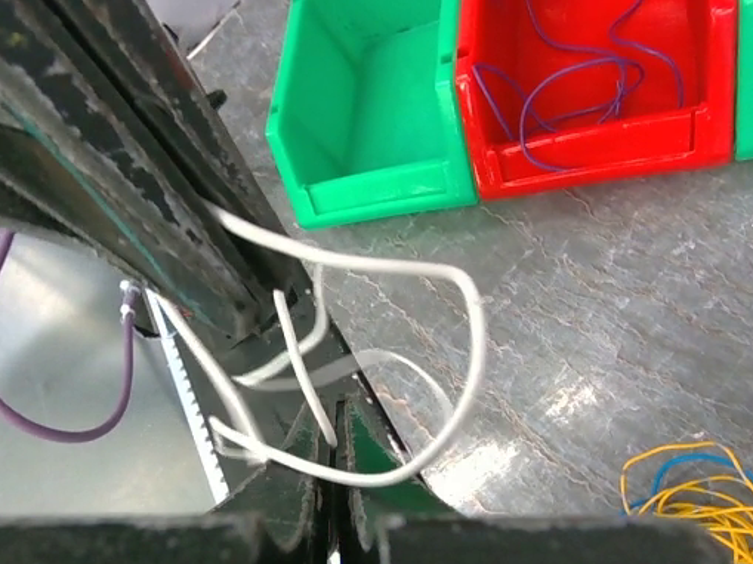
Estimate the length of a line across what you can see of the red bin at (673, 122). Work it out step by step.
Real size ~ 12.1 cm
Opposite edges: (457, 92), (734, 92)
Size in pixels = 734 - 457 = 277 px
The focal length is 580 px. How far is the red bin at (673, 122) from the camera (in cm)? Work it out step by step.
Distance = focal length * real size / size in pixels = 580 * 12.1 / 277 = 25.3 cm
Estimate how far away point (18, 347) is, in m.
0.56
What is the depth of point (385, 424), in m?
0.34
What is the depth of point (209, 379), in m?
0.41
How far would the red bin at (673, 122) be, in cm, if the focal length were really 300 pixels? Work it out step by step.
Distance = focal length * real size / size in pixels = 300 * 12.1 / 277 = 13.1 cm
